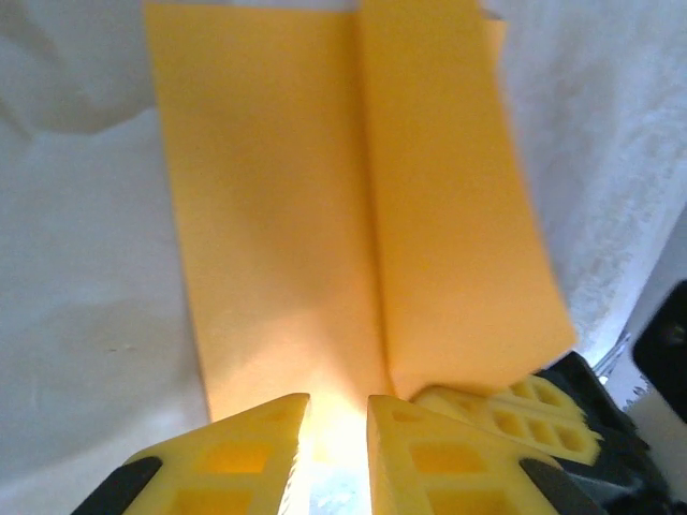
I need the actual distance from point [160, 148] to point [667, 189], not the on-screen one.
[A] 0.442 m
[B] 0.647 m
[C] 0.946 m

A

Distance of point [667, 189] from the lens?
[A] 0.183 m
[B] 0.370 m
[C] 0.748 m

B

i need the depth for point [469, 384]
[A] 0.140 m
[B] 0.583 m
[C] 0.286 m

A

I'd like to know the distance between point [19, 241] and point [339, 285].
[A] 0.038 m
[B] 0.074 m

B

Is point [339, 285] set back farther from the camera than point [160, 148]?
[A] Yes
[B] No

A

